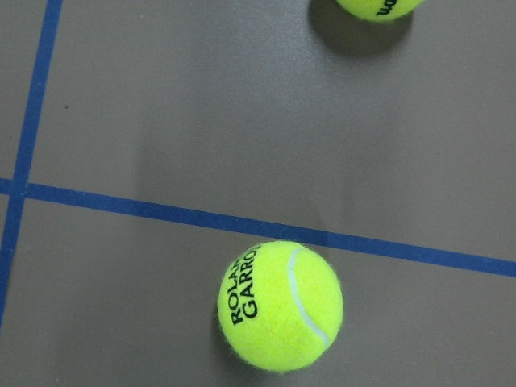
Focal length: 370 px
narrower than 1 inch, the tennis ball at pixel (280, 305)? Yes or no? No
